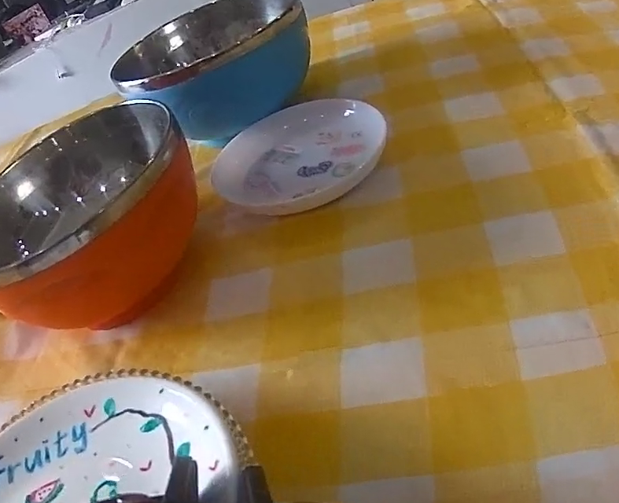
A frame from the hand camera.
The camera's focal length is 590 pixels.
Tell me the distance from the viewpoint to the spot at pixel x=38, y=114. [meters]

That's 1.546 m.

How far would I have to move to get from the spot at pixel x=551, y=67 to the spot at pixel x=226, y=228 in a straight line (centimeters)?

roughly 20.8 cm

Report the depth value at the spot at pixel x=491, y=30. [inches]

14.4 in from the camera.

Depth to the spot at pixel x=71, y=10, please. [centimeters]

Roughly 157.1 cm.

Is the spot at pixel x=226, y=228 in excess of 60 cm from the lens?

Nope.

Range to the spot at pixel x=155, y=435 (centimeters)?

Maybe 16.6 cm.

